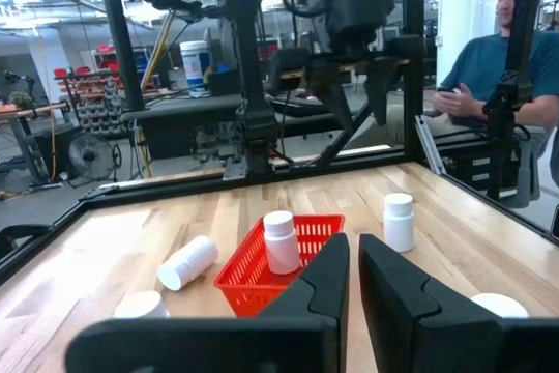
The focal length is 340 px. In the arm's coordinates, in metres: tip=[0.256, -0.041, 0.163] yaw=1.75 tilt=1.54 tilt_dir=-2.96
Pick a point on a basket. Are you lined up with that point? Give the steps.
Basket: pixel (260, 271)
Where the gripper would land if lowered straight down: below the image
Offset right in the image: about -0.104 m
Offset up in the image: about 0.253 m
Image right, in the arm's axes = (cos(yaw), sin(yaw)) = (cos(1.75), sin(1.75)) = (-0.178, 0.984)
Image up, in the arm's axes = (-sin(yaw), cos(yaw)) = (-0.984, -0.178)
Move = offset right * image right + offset up * image up = -0.104 * (-0.178, 0.984) + 0.253 * (-0.984, -0.178) = (-0.230, -0.147) m
New position = tip + move = (0.256, -0.041) + (-0.230, -0.147) = (0.026, -0.188) m
Length of the move = sqrt((-0.230)^2 + (-0.147)^2) = 0.273 m
Lined up (within 0.02 m)? 0.273 >= 0.02, so no
